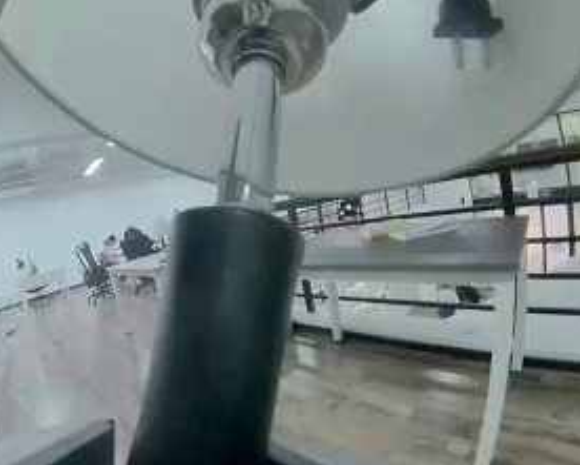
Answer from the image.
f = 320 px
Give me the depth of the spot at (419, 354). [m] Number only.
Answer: 1.8
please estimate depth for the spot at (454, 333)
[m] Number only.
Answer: 1.9
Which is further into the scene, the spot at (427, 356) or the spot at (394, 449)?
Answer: spot at (427, 356)
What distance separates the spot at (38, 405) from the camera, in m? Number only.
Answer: 1.6
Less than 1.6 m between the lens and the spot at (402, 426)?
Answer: Yes
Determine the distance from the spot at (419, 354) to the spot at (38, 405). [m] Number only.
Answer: 2.6
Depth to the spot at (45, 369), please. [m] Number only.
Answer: 2.2
